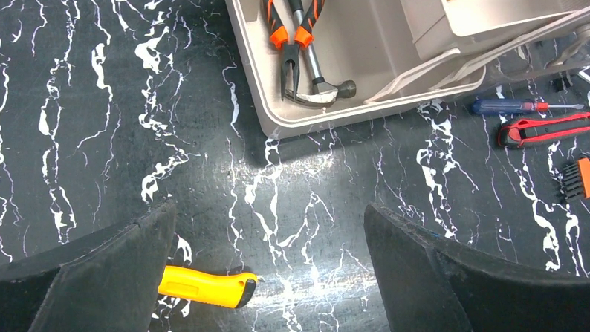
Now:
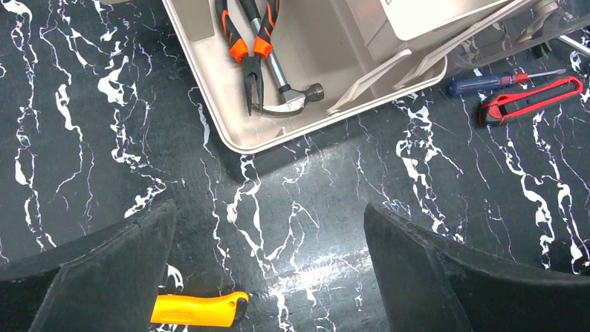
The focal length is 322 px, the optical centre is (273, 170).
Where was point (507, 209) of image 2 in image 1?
[516, 231]
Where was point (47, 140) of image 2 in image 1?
[76, 94]
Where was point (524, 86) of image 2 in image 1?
[543, 115]
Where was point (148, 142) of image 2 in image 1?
[176, 113]
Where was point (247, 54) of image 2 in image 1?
[287, 42]
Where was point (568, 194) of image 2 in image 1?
[576, 225]
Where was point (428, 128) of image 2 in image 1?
[449, 141]
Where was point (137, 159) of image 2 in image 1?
[164, 127]
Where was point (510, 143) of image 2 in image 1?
[525, 168]
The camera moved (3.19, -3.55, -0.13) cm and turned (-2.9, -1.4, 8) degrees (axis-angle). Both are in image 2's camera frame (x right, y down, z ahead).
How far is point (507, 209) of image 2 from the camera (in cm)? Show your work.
Same point in image 1: (516, 231)
Lens distortion: small
With the camera's turn undone = (516, 231) rotated by (2.9, 1.4, -8) degrees = (532, 180)
Disparity in y = 180 - 209 = -29 px
Pixels from centre = 180 - 170 = 10 px
Depth = (focal length * move down - pixels from centre * move ahead) / disparity = (322 * (-3.55) - 10 * (-0.13)) / (-29) = (-1143.1 - (-1.3)) / (-29) = -1141.8 / (-29) = 39.4 cm
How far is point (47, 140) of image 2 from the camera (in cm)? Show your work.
Same point in image 1: (76, 94)
Lens distortion: small
With the camera's turn undone = (76, 94) rotated by (2.9, 1.4, -8) degrees = (75, 106)
Disparity in y = 106 - 140 = -34 px
Pixels from centre = 106 - 170 = -64 px
Depth = (focal length * move down - pixels from centre * move ahead) / disparity = (322 * (-3.55) - (-64) * (-0.13)) / (-34) = (-1143.1 - 8.32) / (-34) = -1151.42 / (-34) = 33.9 cm
